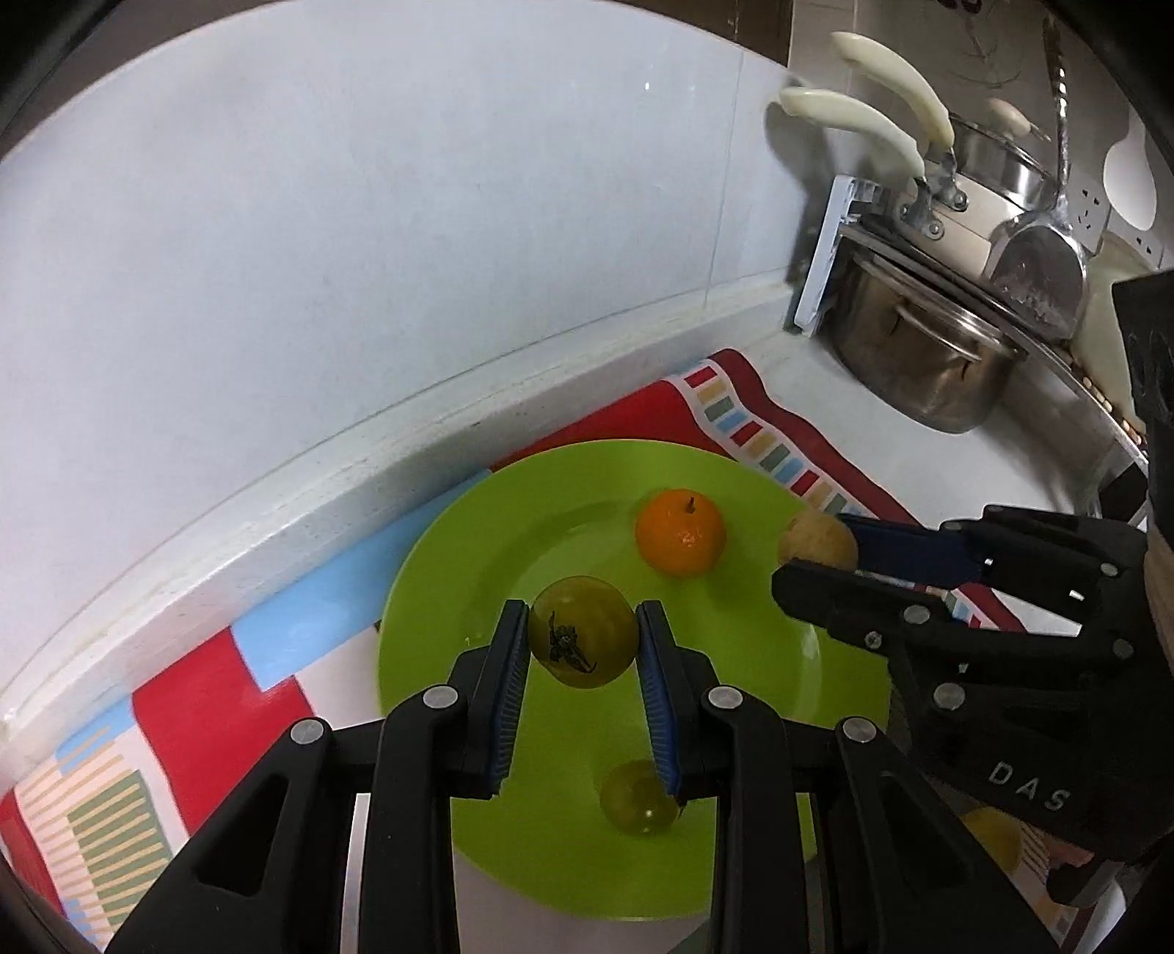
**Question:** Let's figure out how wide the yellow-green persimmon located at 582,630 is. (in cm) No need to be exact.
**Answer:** Around 3 cm across.

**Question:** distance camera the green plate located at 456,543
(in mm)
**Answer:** It's roughly 197 mm from the lens.

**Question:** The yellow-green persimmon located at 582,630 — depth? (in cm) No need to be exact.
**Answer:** Somewhere near 11 cm.

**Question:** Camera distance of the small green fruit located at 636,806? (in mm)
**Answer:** Estimated at 122 mm.

